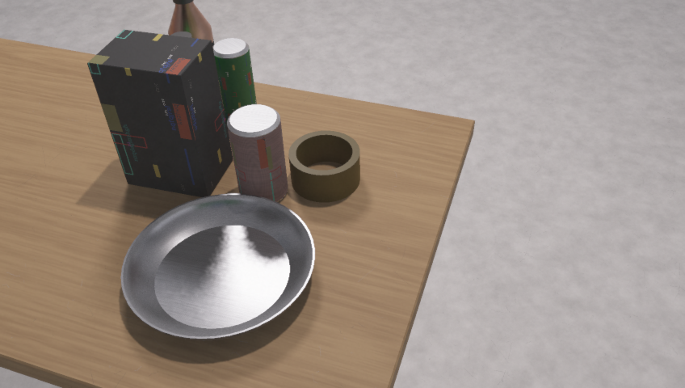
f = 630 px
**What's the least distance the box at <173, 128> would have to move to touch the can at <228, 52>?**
0.06 m

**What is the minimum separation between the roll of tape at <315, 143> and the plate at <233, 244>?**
0.05 m

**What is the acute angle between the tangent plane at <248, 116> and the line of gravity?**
90 deg

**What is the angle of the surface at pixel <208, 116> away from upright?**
0 deg

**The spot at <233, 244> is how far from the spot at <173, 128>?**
0.16 m

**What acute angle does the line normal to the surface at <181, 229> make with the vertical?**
31 deg

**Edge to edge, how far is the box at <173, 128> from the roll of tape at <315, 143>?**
0.09 m

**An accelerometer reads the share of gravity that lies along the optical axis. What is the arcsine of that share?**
42 deg

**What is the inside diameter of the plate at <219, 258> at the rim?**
0.22 m

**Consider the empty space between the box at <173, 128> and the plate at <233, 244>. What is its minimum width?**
0.03 m

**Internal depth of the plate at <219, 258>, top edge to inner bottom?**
0.03 m

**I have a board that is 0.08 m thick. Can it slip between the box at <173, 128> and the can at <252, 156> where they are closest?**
no

